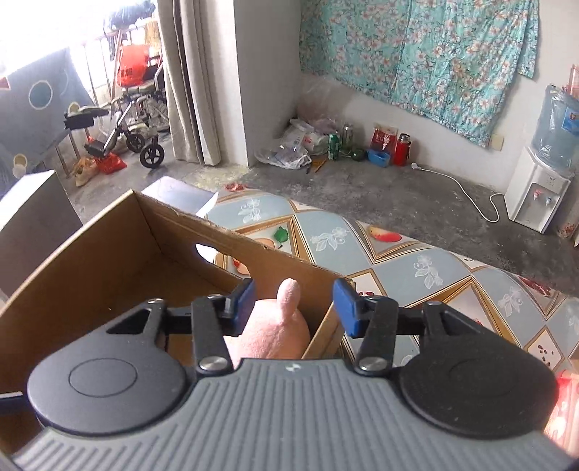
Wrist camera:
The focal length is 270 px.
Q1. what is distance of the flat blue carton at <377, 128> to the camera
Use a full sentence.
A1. I don't see a flat blue carton.

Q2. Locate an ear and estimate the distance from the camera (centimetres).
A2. <288, 295>, 19.2 centimeters

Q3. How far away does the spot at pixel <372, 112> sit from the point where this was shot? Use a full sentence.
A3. The spot at pixel <372, 112> appears at a camera distance of 143.7 centimeters.

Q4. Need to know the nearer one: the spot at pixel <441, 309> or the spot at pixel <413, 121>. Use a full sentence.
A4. Between the spot at pixel <441, 309> and the spot at pixel <413, 121>, the one more in the foreground is the spot at pixel <441, 309>.

